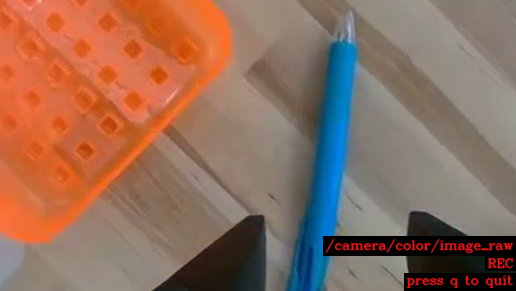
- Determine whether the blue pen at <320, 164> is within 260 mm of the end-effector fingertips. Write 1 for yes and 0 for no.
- 1
